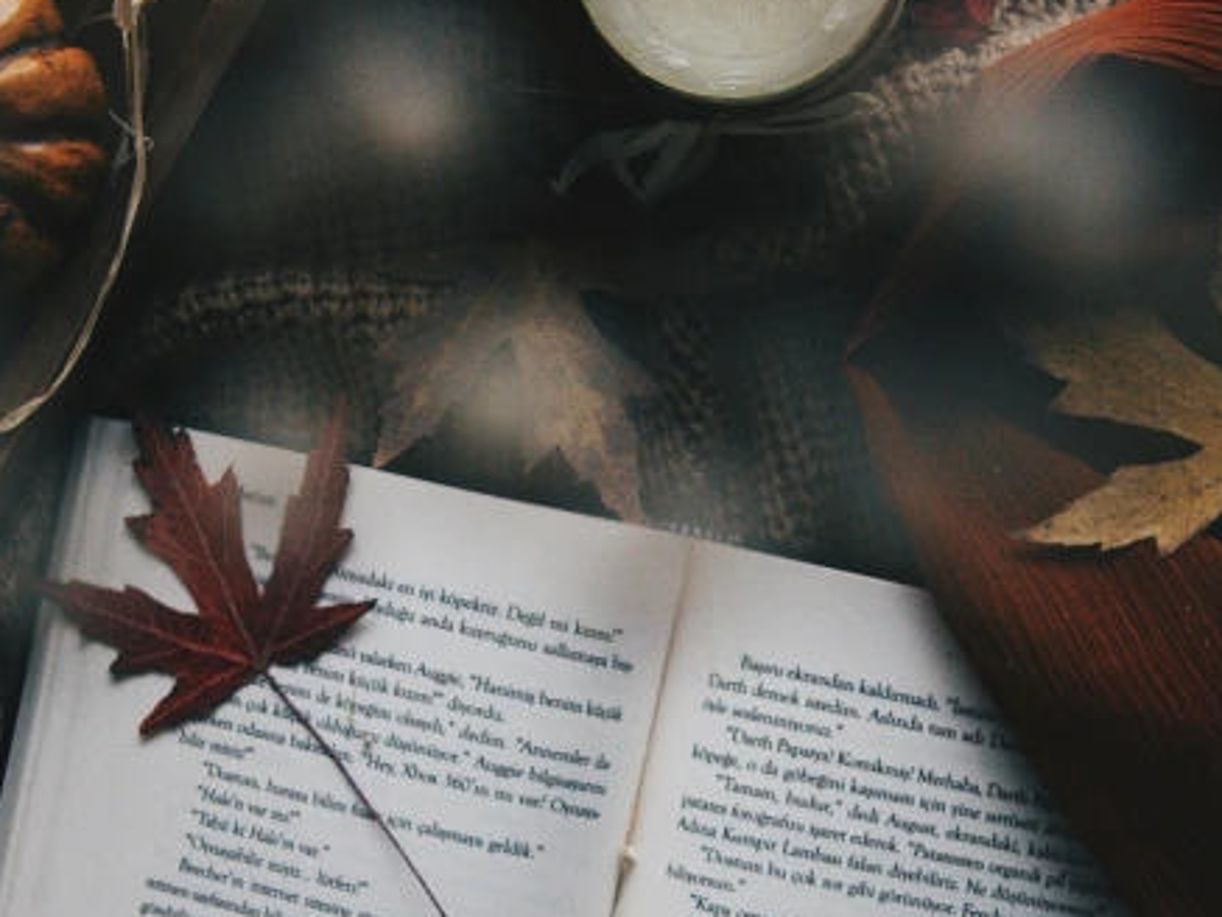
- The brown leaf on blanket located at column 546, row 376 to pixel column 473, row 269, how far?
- About 1.2 in.
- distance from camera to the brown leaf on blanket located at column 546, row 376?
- The brown leaf on blanket located at column 546, row 376 sits about 23.6 in away.
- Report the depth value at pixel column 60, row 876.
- That's 24.1 in.
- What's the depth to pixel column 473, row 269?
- It's about 23.9 in away.
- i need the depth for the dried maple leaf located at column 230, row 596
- About 23.7 in from the camera.
